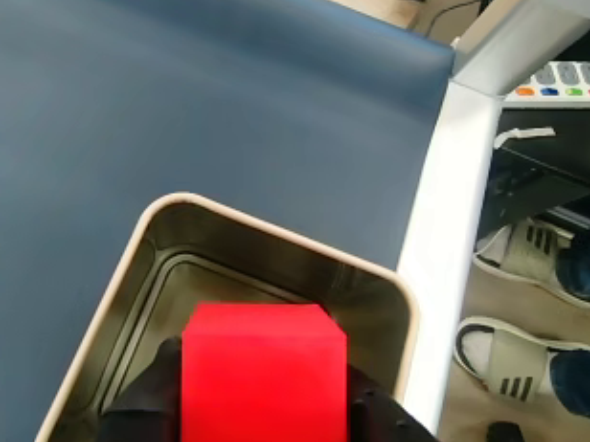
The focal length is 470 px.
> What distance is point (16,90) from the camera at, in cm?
19.2 centimeters or so.
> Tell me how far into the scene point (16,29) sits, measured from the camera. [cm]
Close to 19.6 centimeters.
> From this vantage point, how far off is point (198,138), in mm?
Roughly 205 millimeters.
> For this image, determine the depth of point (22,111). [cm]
Maybe 19.2 centimeters.
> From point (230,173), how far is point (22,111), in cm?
About 9.6 centimeters apart.
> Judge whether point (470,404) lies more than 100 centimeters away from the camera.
No
